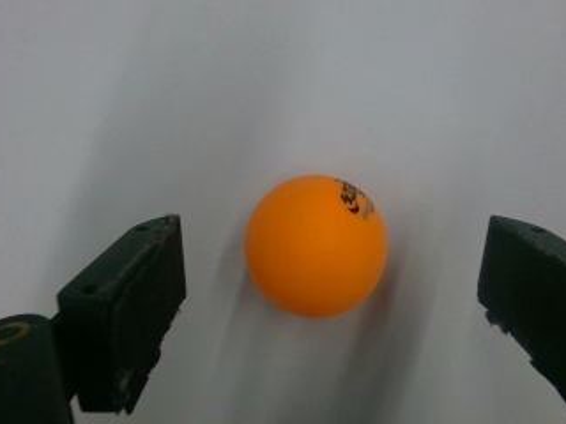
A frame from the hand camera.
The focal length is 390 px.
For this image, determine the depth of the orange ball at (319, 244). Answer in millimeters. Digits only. 99
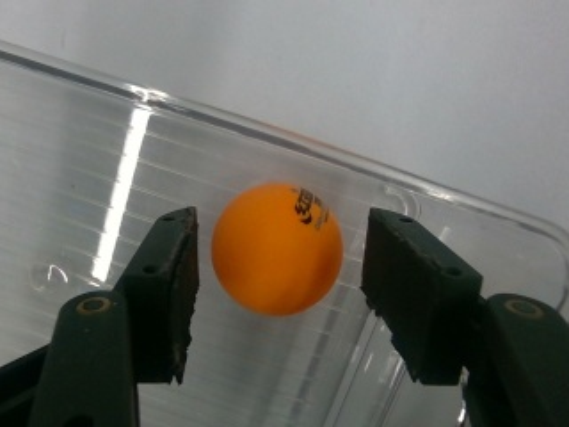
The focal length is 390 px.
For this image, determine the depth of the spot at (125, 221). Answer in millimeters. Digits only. 152
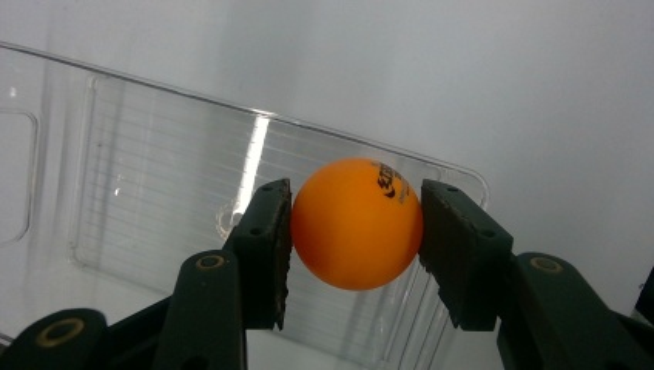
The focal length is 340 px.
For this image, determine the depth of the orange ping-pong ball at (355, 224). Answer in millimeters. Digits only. 80
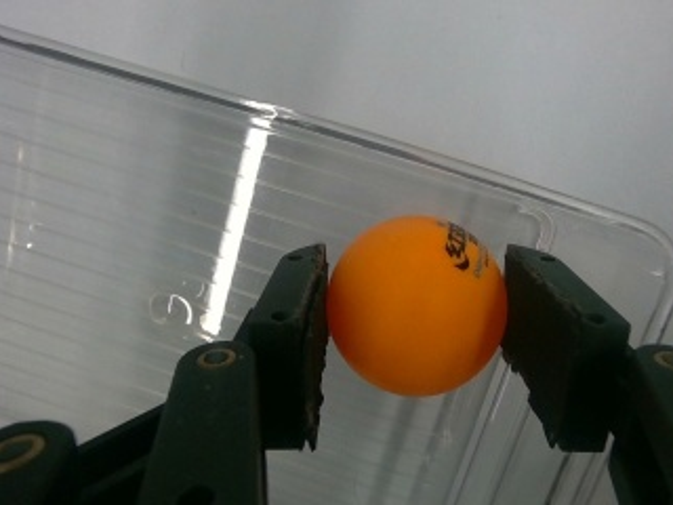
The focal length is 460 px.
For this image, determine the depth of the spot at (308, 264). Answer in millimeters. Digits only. 94
